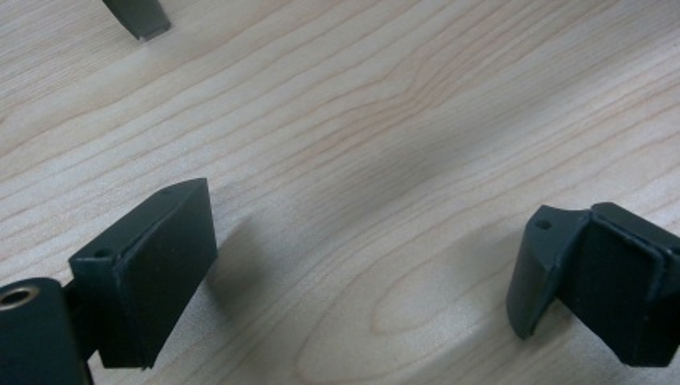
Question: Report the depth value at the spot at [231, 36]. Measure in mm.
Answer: about 147 mm

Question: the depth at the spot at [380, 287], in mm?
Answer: about 108 mm

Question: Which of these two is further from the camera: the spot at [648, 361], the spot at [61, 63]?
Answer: the spot at [61, 63]

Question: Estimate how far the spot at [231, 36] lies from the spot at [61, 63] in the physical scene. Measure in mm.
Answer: about 73 mm

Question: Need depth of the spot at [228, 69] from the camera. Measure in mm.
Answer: about 141 mm

